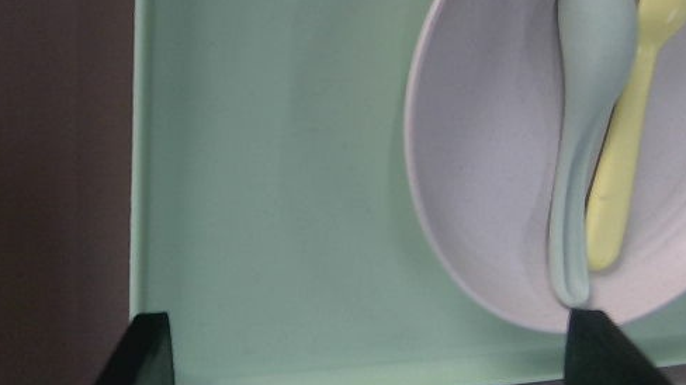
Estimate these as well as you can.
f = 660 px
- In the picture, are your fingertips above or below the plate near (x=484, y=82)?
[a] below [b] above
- [a]
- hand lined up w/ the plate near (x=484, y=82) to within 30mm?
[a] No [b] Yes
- [a]
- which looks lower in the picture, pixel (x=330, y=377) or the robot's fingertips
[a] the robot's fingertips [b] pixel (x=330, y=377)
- [b]
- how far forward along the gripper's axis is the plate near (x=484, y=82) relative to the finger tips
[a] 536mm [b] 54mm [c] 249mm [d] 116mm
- [d]
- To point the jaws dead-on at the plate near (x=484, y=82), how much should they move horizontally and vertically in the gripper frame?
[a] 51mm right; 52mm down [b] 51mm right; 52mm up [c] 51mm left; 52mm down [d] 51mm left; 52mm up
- [b]
